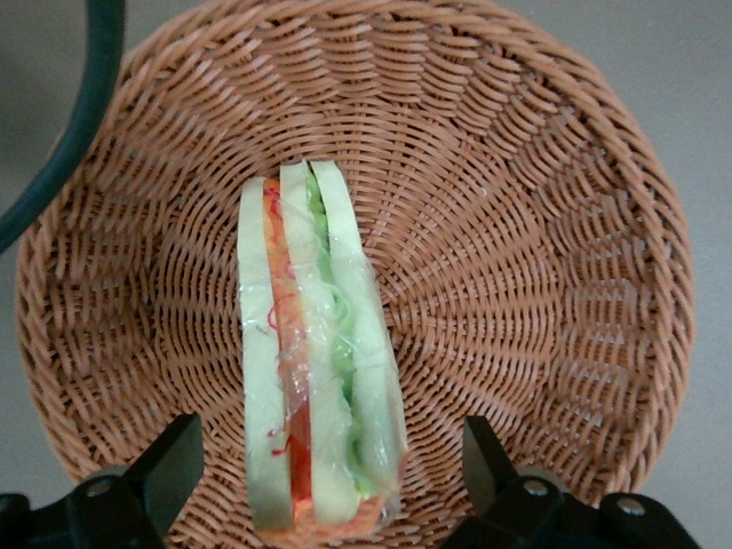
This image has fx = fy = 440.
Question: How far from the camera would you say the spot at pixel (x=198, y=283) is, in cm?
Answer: 23 centimetres

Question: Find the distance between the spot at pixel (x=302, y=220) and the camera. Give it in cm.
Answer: 17 centimetres

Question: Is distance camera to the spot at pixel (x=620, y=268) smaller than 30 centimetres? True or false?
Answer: true

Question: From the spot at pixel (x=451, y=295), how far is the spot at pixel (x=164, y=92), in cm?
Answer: 16 centimetres

